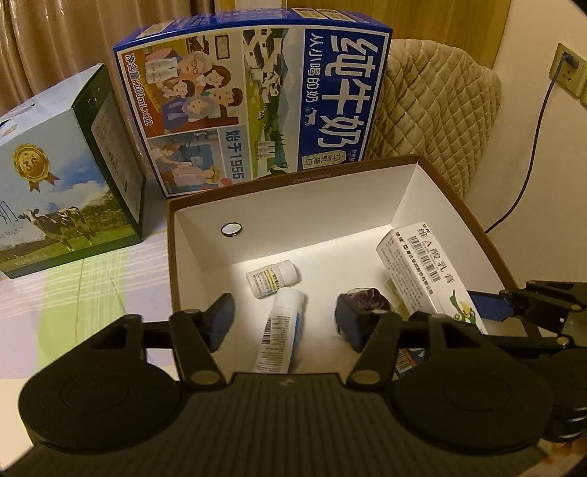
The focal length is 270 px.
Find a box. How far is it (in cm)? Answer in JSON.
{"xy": [237, 97], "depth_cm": 25.6}
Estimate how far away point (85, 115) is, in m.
0.183
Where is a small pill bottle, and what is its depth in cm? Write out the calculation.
Pixel: (266, 280)
Opposite edges: (250, 286), (295, 269)
Apparent span = sqrt((295 - 250)**2 + (286 - 269)**2) = 48 px
Actual span ~ 4.9 cm
Distance from the camera = focal length * actual span / apparent span = 270 * 4.9 / 48 = 27.6 cm
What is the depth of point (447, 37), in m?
0.333
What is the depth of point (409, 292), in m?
0.175
